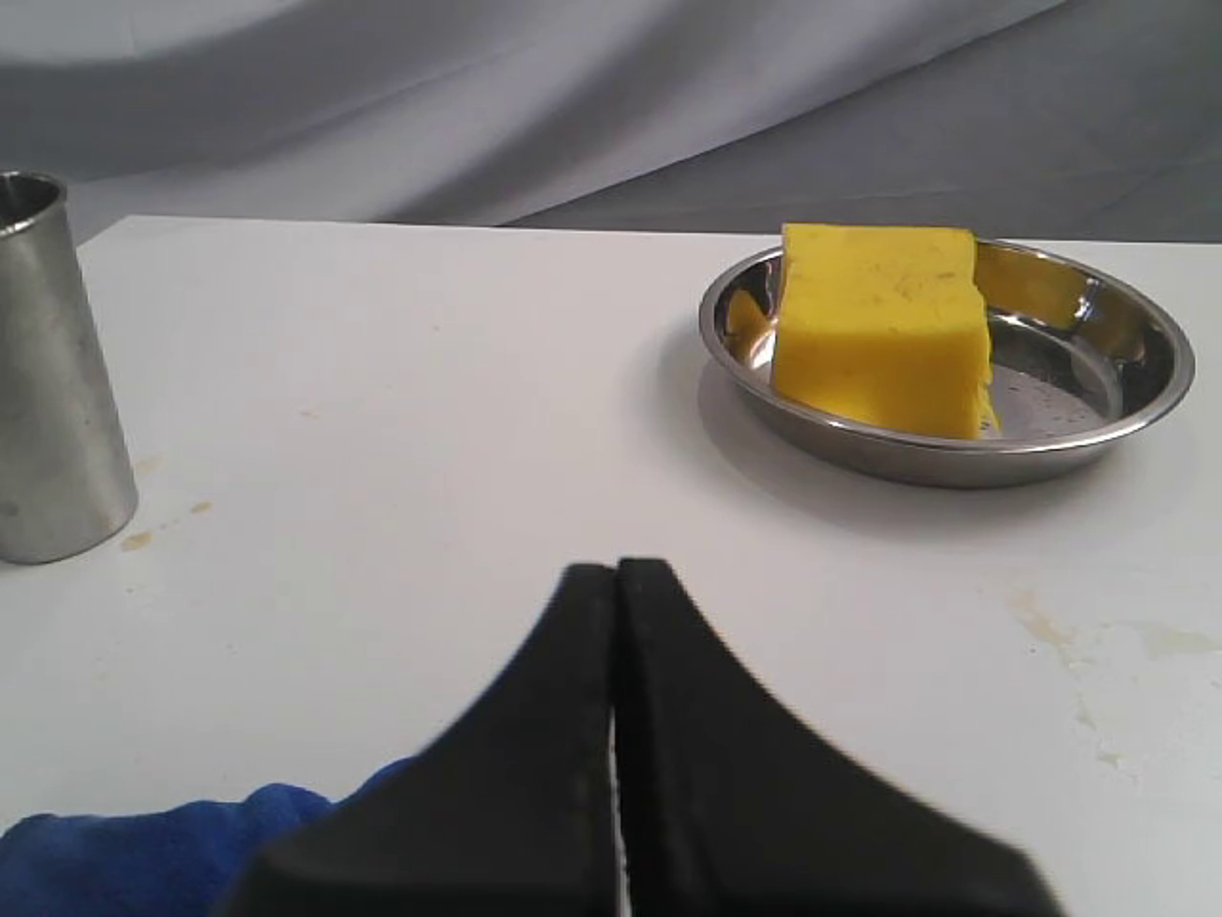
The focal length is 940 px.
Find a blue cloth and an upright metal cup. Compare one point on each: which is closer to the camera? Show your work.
Blue cloth: pixel (153, 862), depth: about 25.5 cm
Upright metal cup: pixel (46, 373), depth: about 38.0 cm
Depths: 25.5 < 38.0
Answer: blue cloth
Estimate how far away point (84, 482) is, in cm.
40.7
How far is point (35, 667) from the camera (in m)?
0.363
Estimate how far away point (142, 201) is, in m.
1.166
